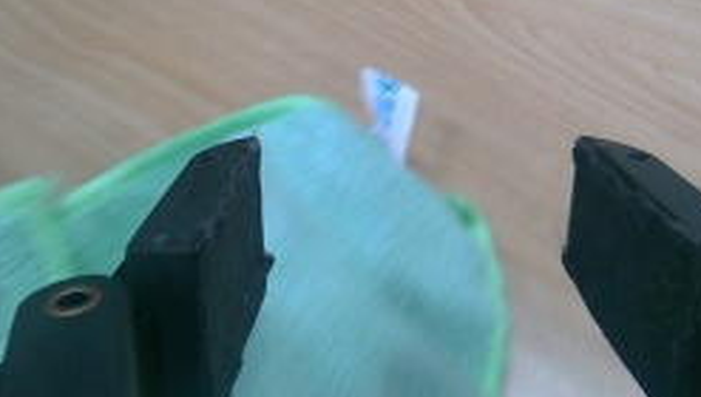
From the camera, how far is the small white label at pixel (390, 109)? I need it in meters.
0.230 m

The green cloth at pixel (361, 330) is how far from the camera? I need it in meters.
0.168 m

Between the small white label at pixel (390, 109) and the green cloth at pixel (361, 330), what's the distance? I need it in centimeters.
9.3 cm

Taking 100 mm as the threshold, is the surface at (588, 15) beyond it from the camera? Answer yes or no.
yes

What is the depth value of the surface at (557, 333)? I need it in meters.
0.172 m

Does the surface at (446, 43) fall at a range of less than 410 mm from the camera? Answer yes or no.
yes

